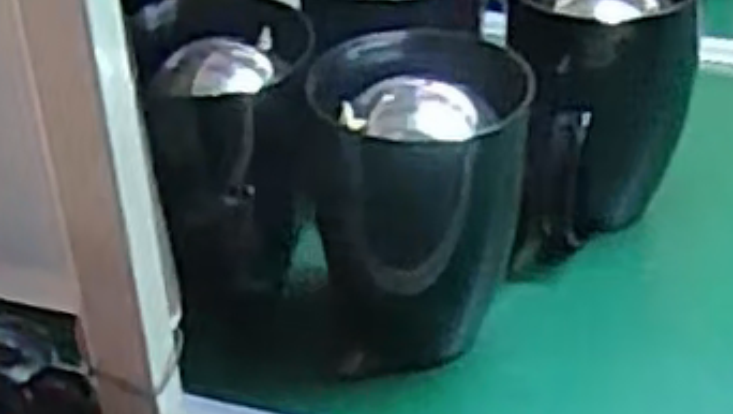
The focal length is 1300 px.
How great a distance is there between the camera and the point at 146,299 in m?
0.71

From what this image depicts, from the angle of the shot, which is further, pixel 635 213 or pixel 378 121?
pixel 635 213

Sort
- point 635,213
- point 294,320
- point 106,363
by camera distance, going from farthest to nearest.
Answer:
point 635,213 > point 294,320 > point 106,363

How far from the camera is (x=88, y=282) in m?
0.73

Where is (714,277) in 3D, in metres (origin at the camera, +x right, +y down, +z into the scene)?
(0.234, 0.048, 0.895)

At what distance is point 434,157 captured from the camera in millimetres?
738

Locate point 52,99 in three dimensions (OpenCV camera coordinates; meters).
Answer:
(-0.163, -0.056, 0.668)

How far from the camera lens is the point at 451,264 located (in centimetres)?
81.4

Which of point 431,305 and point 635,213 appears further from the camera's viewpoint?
point 635,213

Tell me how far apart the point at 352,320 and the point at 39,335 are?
204 mm

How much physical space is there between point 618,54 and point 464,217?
0.530ft

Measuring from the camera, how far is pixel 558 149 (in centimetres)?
87.3

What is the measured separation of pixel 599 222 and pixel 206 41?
308 millimetres

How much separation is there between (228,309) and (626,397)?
10.08 inches

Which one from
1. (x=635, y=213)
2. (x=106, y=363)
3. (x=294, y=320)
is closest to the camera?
(x=106, y=363)

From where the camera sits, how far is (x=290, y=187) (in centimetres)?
81.0

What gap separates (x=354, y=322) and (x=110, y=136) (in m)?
0.24

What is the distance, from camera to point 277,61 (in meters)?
0.82

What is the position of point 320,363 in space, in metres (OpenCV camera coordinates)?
(-0.030, 0.101, 0.840)

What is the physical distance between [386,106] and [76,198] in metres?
0.19

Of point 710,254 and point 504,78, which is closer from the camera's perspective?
point 504,78

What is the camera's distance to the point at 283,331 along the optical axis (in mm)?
839

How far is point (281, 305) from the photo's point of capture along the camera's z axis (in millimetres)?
836
